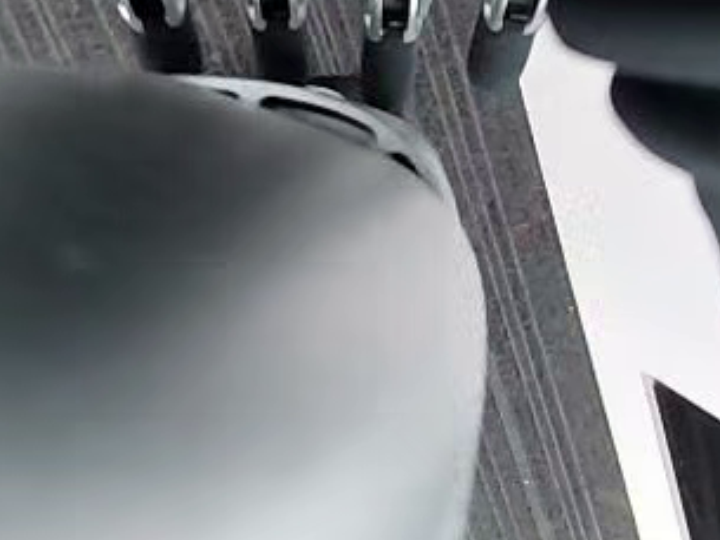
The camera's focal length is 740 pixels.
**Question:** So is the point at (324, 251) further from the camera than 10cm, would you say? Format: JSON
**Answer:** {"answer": false}

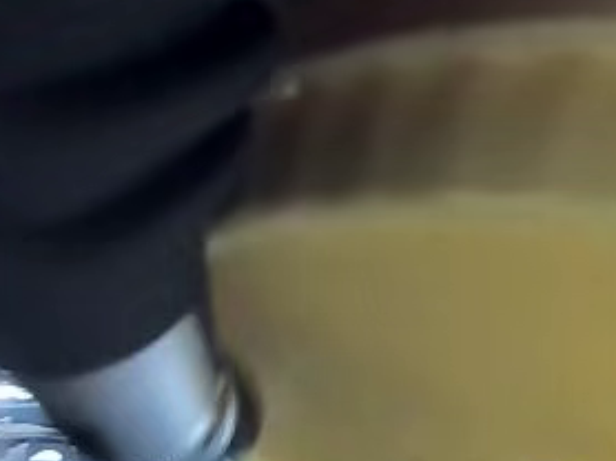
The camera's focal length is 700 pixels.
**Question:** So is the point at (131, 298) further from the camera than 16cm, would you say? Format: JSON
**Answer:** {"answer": false}

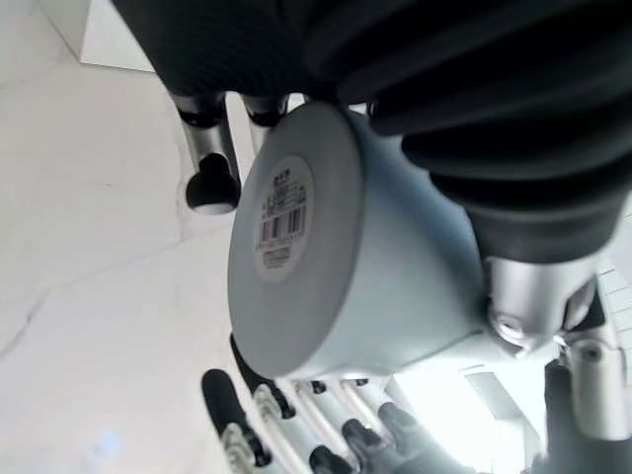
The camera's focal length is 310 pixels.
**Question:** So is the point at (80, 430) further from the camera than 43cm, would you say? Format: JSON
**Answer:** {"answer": true}

